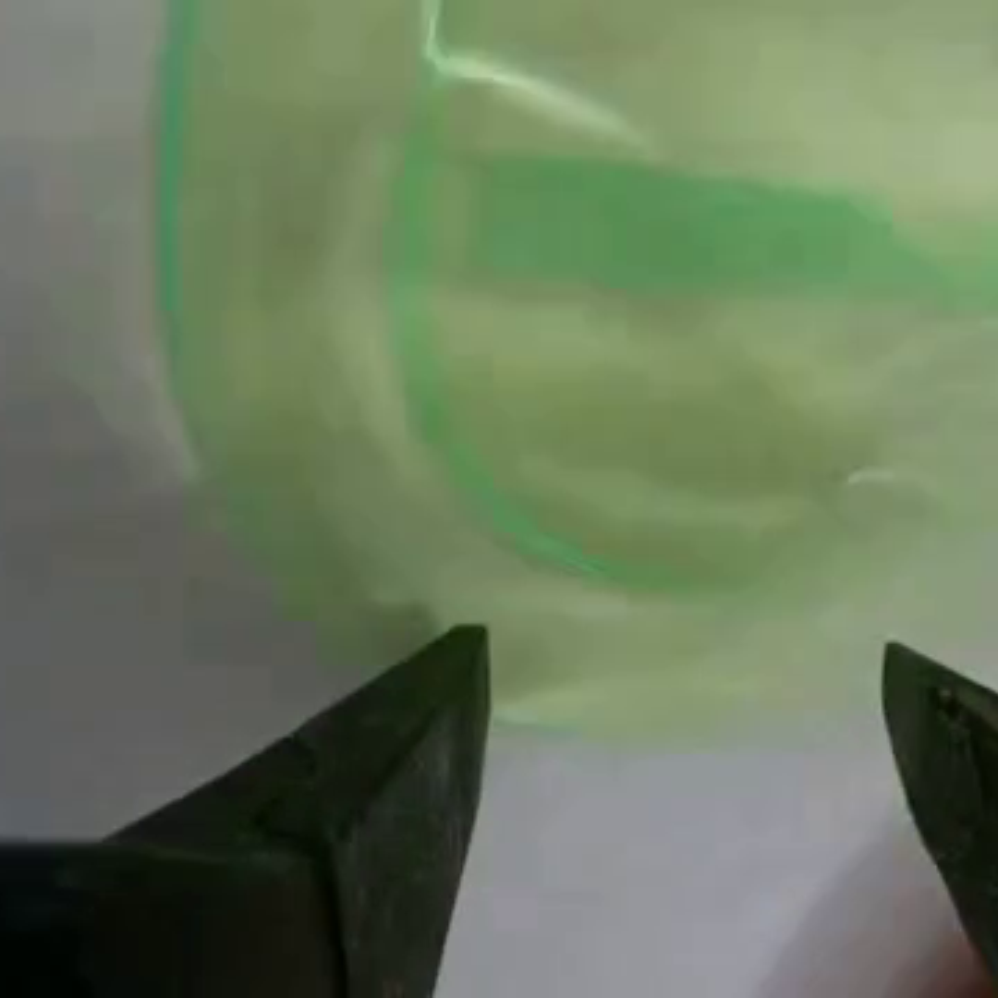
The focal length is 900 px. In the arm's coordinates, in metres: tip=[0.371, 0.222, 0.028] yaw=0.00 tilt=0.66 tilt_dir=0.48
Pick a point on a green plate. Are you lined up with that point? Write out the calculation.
Green plate: pixel (749, 417)
Where the gripper would land, going straight down: (559, 620)
Gap right in the image ≈ 0.036 m
Gap up in the image ≈ 0.029 m
Image right, in the arm's axes = (cos(yaw), sin(yaw)) = (cos(0.00), sin(0.00)) = (1.000, 0.000)
Image up, in the arm's axes = (-sin(yaw), cos(yaw)) = (0.000, 1.000)
Move = gap right × image right + gap up × image up = 0.036 × (1.000, 0.000) + 0.029 × (0.000, 1.000) = (0.036, 0.029) m
Target = tip + move = (0.371, 0.222) + (0.036, 0.029) = (0.407, 0.251) m
Distance to move = √(0.036² + 0.029²) = 0.046 m
Lined up (within 0.02 m)? 0.046 ≥ 0.02, so no
